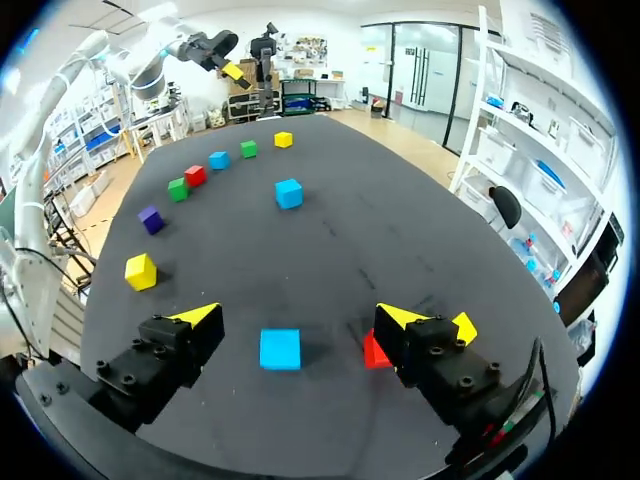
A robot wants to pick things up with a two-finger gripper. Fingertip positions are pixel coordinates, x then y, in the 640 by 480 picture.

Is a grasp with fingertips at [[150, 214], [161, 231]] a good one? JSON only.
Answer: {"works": true}

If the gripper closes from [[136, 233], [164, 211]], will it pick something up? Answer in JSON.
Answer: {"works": true}

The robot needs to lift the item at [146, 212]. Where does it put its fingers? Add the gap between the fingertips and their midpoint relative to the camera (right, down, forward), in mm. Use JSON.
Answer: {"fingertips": [[139, 237], [166, 213]], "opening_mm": 63, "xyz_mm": [-243, -13, 272]}

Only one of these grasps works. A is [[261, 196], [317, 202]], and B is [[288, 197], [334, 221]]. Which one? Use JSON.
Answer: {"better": "A", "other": "finger_hits_object"}

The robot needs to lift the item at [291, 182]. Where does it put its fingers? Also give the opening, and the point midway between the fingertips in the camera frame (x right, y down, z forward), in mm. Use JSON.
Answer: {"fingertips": [[272, 202], [304, 194]], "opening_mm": 53, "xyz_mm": [-27, -53, 315]}

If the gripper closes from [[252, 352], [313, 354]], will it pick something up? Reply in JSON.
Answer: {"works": true}

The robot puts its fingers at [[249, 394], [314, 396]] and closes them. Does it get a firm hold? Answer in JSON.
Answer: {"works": false, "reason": "misses"}

